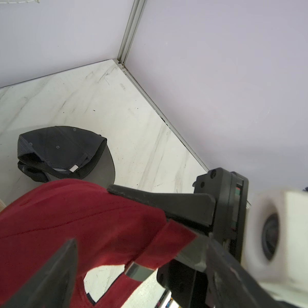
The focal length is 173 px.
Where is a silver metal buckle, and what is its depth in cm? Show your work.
Pixel: (138, 271)
Endpoints: (126, 267), (148, 276)
Span in the image = √((148 − 126)² + (276 − 267)²) = 24 px
Physical span ≈ 1.7 cm
Distance = focal length × physical span / span in the image = 173 × 1.7 / 24 = 12.3 cm
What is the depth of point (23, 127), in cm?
49.0
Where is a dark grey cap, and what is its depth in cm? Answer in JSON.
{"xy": [62, 151], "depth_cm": 48.0}
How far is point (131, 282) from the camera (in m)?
0.13
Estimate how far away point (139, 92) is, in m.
0.75
